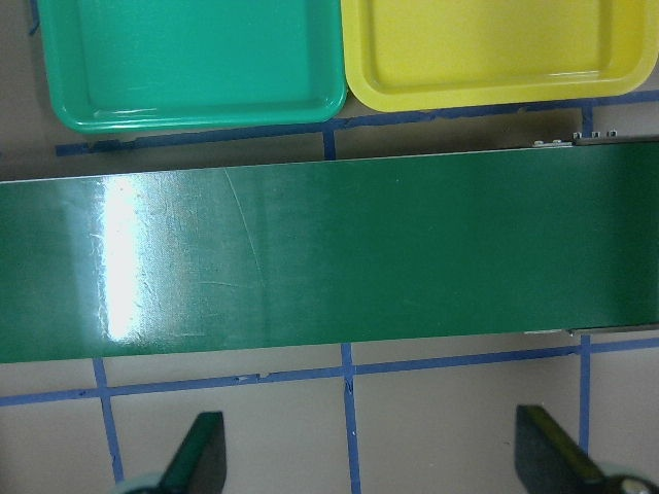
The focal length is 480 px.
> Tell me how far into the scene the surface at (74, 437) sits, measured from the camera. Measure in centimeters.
48.7 cm
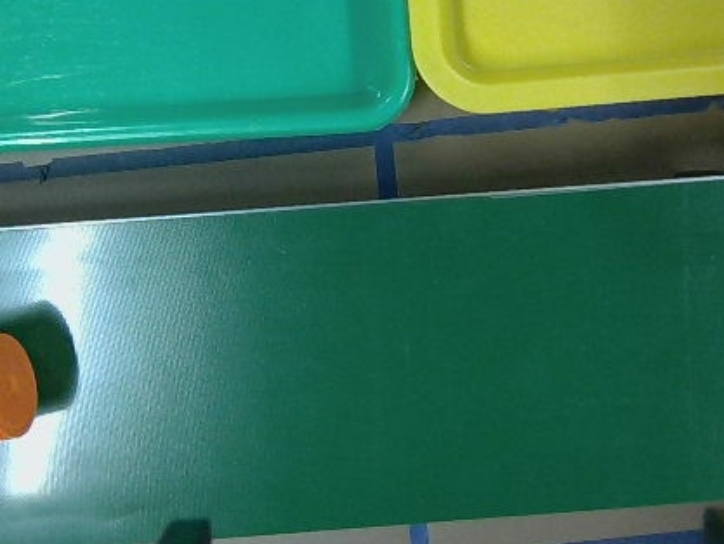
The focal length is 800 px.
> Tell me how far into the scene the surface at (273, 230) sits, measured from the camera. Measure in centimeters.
36.1 cm
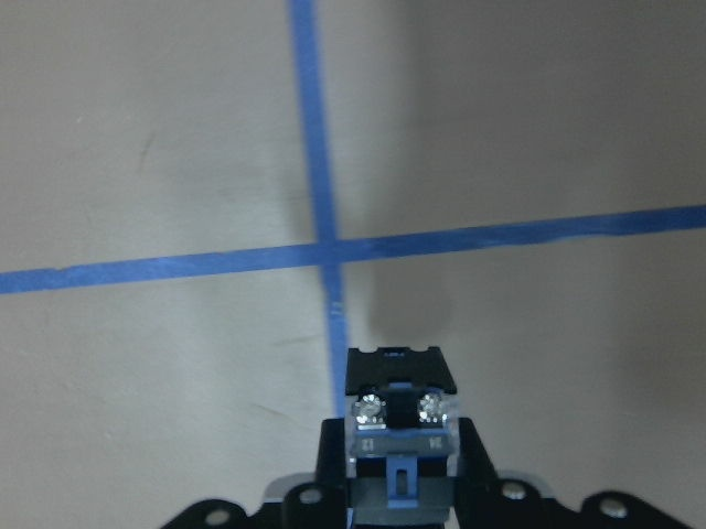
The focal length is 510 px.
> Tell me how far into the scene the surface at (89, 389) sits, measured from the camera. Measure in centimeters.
25.8 cm
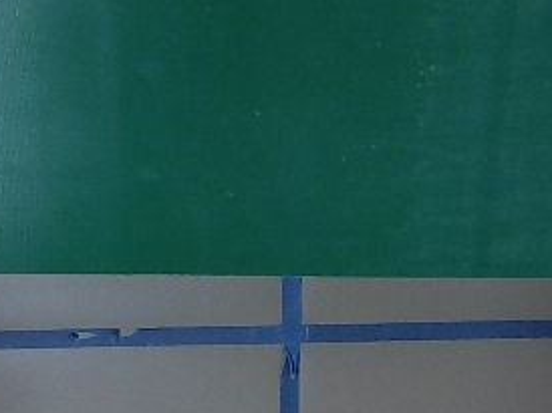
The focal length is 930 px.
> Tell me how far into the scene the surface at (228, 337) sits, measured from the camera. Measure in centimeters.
48.0 cm
